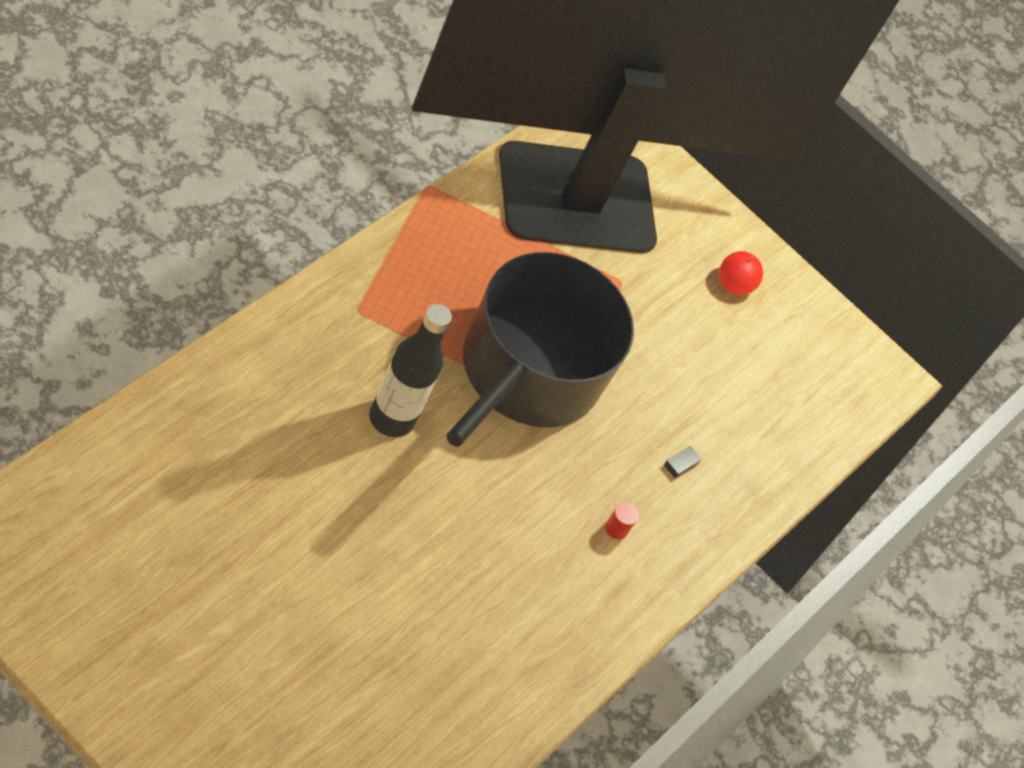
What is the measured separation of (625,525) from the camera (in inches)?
104.41

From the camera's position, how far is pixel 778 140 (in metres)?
2.891

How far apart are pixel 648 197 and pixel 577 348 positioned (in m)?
0.298

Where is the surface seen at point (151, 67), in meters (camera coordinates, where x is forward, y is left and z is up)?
(3.948, 0.671, 0.589)

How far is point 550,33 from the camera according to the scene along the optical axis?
2673mm

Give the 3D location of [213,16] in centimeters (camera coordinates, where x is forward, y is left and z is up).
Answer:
(406.1, 57.1, 70.3)

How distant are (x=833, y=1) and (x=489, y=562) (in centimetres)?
82.4

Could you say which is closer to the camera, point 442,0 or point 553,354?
point 553,354

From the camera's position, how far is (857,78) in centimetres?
449.0

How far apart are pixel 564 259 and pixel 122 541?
2.257 ft

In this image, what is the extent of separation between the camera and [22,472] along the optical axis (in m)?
2.490

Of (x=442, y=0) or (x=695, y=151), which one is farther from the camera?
(x=442, y=0)

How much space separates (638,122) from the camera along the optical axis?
279.3 centimetres

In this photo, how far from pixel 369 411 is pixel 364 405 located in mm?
11

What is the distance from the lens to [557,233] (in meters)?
2.913

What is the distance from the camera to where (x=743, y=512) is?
276.1cm

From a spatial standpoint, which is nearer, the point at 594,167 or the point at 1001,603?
the point at 594,167
